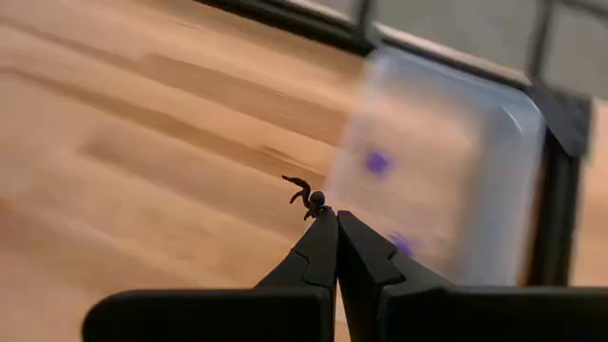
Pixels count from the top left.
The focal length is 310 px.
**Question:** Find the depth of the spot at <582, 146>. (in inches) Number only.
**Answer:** 10

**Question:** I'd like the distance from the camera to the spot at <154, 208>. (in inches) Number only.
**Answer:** 10

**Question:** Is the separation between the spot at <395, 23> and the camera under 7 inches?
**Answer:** No

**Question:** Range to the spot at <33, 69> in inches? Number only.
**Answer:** 11

